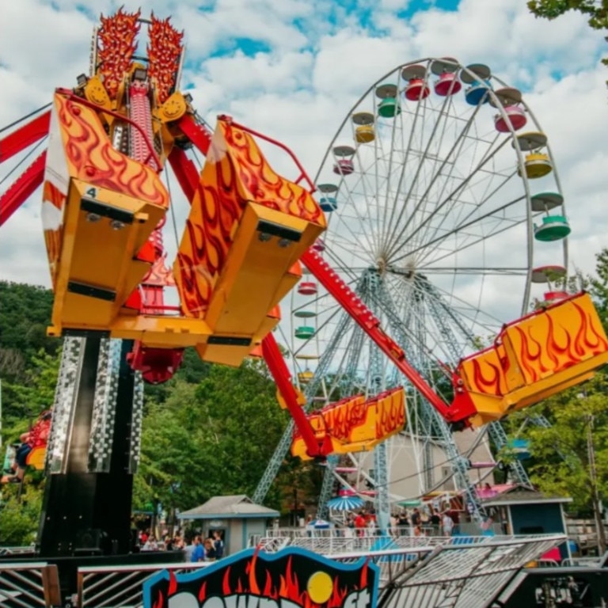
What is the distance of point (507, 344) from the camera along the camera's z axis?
6.86 meters

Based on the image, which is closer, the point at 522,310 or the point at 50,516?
the point at 50,516

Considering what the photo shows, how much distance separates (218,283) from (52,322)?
1.12 m

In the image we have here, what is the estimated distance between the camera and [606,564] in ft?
18.1

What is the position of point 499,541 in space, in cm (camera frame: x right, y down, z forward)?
(147, 179, 444)

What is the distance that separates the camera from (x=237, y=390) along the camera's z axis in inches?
1330

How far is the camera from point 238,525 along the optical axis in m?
18.3

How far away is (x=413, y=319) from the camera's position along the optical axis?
19.4 m

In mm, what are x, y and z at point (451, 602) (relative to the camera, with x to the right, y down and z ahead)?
(1134, 2289, 4527)

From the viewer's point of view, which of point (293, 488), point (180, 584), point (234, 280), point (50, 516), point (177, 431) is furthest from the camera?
point (293, 488)

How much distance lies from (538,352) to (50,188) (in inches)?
213

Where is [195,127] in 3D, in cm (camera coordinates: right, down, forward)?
(-136, -222, 741)

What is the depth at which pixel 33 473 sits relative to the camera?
20.0 m

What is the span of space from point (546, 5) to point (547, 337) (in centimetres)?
364

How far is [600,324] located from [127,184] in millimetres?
5995

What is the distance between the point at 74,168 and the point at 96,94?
173 inches

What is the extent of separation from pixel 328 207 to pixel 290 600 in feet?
64.1

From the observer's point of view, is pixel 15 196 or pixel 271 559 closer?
pixel 271 559

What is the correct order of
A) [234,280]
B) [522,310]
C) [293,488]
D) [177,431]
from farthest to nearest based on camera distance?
[293,488] > [177,431] > [522,310] > [234,280]

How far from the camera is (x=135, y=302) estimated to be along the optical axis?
407 centimetres

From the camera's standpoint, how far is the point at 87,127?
365cm

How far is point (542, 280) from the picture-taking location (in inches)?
657

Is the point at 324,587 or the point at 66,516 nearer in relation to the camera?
the point at 324,587
